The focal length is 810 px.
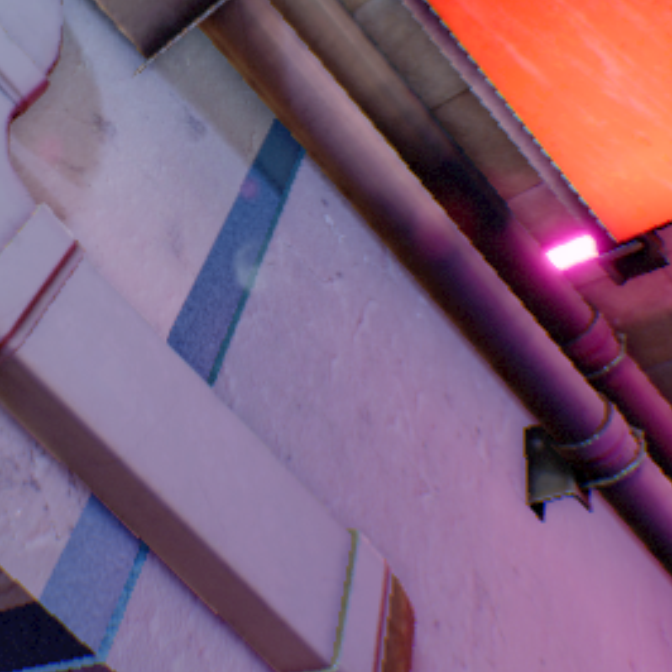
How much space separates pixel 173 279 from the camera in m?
2.01

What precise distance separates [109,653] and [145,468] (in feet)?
1.06

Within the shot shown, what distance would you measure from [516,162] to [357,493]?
5.35ft

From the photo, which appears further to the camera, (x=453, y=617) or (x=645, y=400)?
(x=645, y=400)

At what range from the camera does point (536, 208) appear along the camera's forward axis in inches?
136

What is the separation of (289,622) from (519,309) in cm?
143

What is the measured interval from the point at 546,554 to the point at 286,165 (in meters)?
1.56

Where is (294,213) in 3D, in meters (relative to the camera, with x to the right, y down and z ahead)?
(-0.14, -0.40, 2.62)

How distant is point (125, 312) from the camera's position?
1577mm

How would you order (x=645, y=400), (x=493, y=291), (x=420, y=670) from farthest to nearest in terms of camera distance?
(x=645, y=400), (x=493, y=291), (x=420, y=670)

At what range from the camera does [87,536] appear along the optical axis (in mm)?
1546

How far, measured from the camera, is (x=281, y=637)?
1.69 meters

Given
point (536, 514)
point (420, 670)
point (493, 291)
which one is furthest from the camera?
point (536, 514)

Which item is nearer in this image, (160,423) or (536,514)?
(160,423)

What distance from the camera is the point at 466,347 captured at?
3.27 metres

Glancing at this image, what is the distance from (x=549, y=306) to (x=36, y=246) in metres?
2.25

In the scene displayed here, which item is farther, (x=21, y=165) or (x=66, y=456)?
(x=21, y=165)

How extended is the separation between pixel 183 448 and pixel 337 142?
1.14 m

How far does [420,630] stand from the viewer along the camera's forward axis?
7.63 feet

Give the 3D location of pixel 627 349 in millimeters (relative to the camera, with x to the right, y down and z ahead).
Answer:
(1188, 10, 3860)

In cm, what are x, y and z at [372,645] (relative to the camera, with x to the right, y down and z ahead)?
(5, 59, 182)

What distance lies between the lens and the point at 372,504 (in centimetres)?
236

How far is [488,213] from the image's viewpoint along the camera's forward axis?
10.0ft
